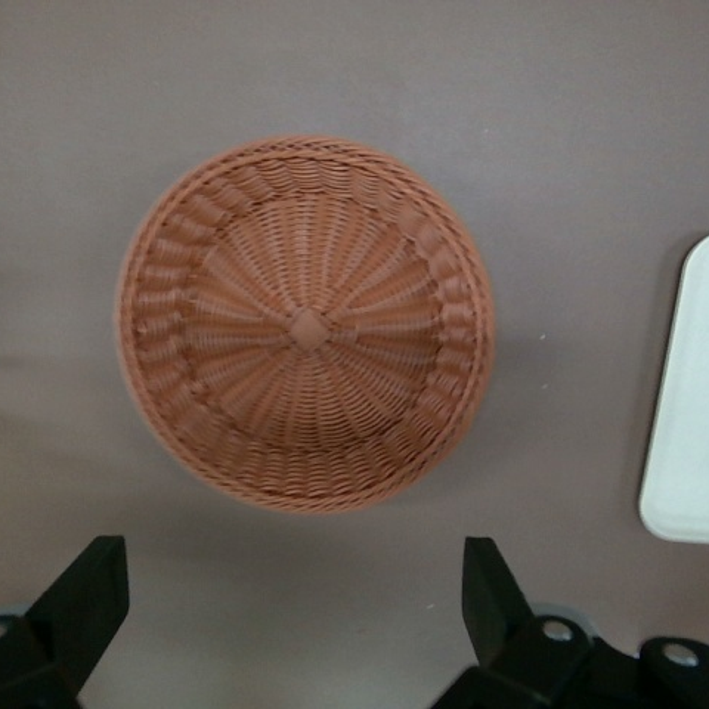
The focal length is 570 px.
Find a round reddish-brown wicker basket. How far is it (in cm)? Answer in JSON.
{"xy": [306, 331], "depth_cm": 48.1}
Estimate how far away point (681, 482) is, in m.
0.494
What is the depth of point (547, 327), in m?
0.477
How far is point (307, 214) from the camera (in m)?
0.461
